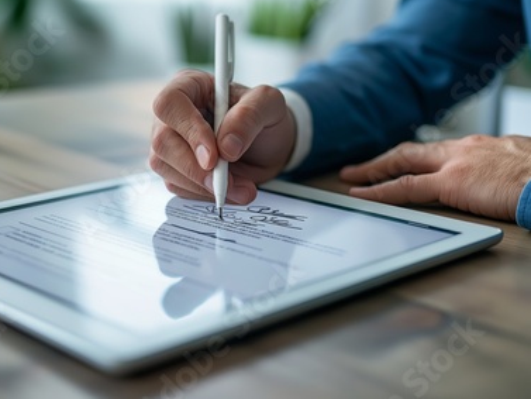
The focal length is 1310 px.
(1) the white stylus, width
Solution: about 0.009 m
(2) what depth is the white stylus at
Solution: about 0.950 m
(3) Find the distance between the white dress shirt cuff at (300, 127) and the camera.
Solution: about 1.103 m
